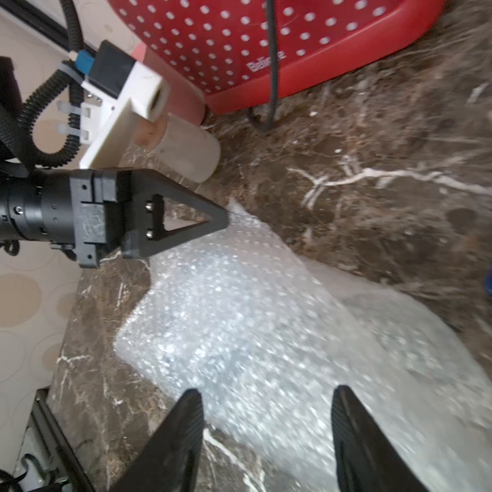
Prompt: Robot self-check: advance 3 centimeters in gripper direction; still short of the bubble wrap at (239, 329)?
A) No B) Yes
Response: B)

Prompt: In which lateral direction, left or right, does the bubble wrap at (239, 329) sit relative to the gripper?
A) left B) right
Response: A)

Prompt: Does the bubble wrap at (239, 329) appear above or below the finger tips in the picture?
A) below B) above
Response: B)

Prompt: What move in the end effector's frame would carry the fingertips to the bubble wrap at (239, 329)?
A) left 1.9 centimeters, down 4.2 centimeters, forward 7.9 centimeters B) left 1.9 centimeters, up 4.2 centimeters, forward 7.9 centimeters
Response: A)

